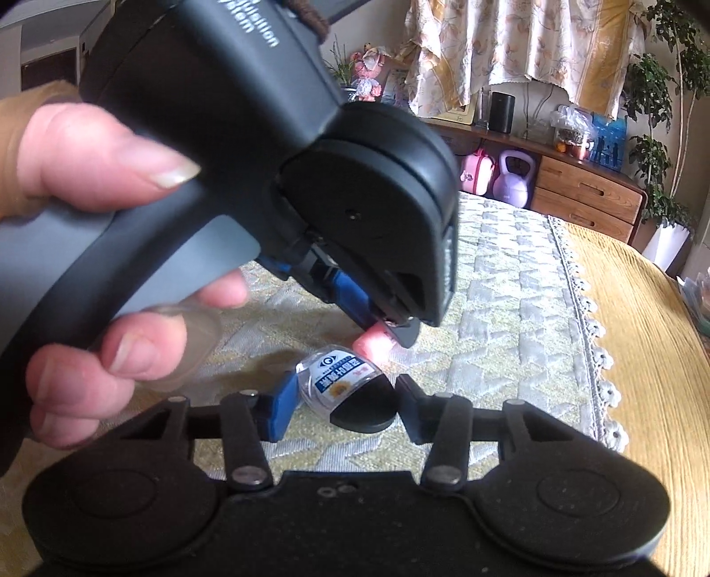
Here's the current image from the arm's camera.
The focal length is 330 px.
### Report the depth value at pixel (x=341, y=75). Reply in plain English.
Roughly 156.5 cm.

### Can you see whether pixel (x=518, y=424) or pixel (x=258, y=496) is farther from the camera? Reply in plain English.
It's pixel (x=518, y=424).

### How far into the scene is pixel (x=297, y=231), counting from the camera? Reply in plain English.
Close to 9.6 cm.

